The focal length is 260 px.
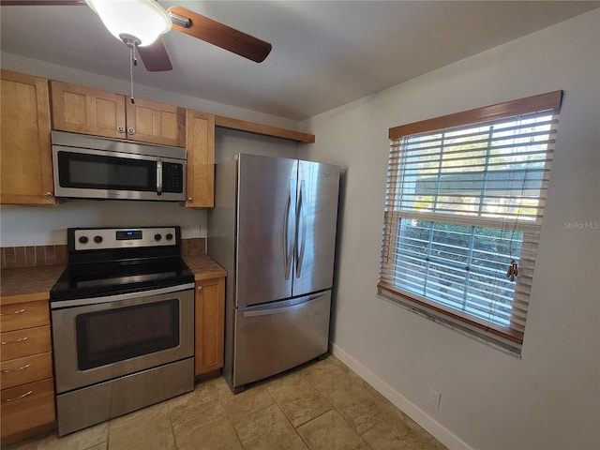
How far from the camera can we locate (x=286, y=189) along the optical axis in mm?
1958

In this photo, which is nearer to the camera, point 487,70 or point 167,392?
point 487,70

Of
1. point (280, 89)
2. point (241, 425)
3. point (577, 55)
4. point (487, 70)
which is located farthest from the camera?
point (280, 89)

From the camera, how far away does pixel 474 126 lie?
150 centimetres

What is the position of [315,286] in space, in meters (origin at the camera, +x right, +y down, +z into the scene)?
(0.13, 0.53, 2.27)

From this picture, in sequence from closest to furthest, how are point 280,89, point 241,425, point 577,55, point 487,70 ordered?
point 577,55 < point 487,70 < point 241,425 < point 280,89

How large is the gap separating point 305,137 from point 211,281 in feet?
5.47

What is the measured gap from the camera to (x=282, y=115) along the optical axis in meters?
2.81

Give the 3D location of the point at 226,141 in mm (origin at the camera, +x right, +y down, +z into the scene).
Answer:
(-711, -811, 2533)

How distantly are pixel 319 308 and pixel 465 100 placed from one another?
73.2 inches

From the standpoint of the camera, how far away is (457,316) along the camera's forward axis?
1570 mm

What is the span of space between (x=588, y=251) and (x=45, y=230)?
10.5 ft

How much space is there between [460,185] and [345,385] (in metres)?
1.75

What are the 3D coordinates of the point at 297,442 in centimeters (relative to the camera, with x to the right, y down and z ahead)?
(-1, 135, 164)

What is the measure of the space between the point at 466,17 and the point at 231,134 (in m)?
1.97

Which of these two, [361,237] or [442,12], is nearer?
[442,12]

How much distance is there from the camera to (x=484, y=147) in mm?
1460

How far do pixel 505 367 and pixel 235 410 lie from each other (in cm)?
170

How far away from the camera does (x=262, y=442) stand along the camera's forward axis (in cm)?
162

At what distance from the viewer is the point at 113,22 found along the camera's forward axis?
34.5 inches

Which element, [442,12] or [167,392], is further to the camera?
[167,392]

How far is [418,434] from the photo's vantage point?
171cm

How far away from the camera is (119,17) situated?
0.86m
